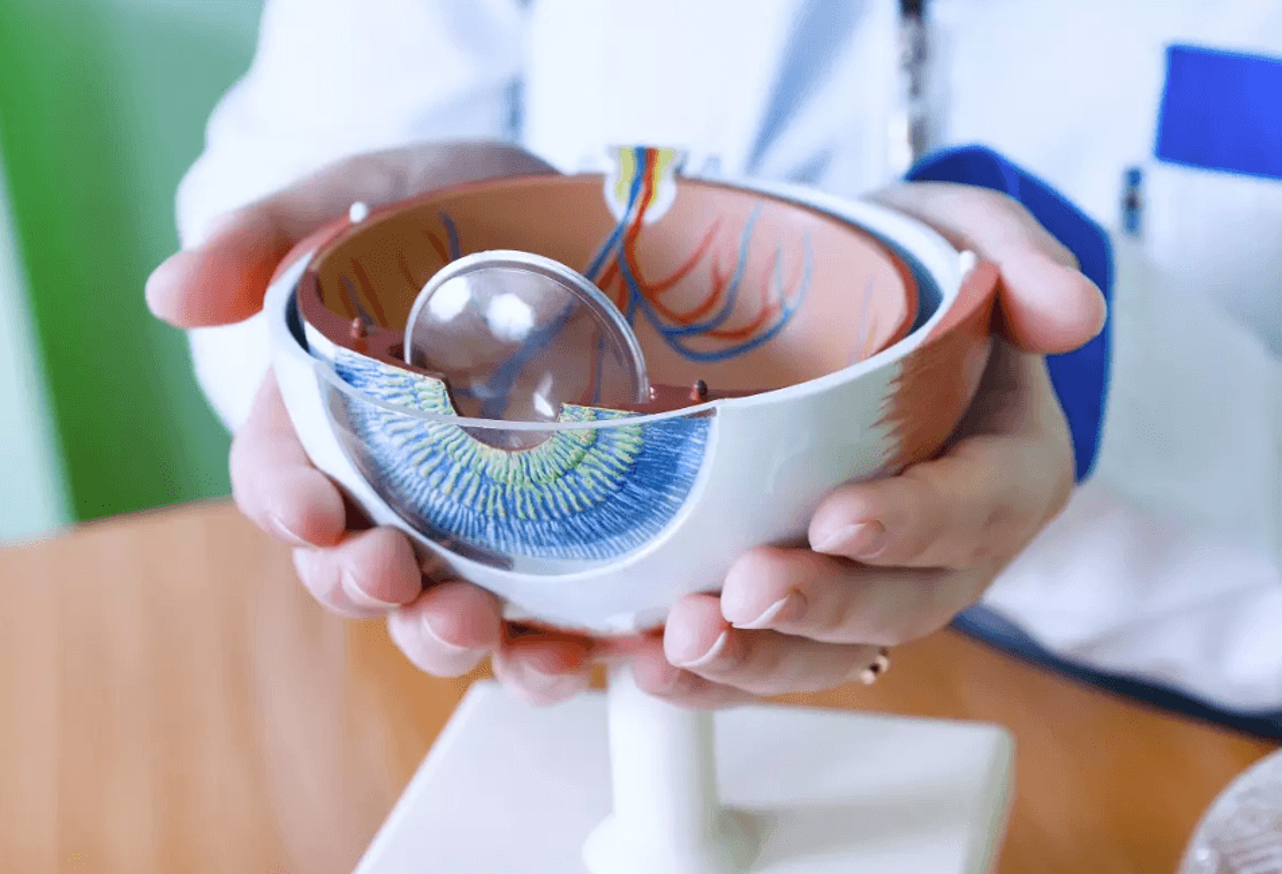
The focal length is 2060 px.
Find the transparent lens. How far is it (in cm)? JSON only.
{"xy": [521, 342], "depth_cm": 41.8}
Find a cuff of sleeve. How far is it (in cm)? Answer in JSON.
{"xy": [1091, 259], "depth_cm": 53.3}
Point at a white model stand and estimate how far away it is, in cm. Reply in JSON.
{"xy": [673, 792], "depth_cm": 48.0}
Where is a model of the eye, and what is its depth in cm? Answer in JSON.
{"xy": [618, 375], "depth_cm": 42.4}
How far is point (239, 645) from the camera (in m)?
0.633
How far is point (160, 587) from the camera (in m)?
0.667
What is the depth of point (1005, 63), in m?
0.658
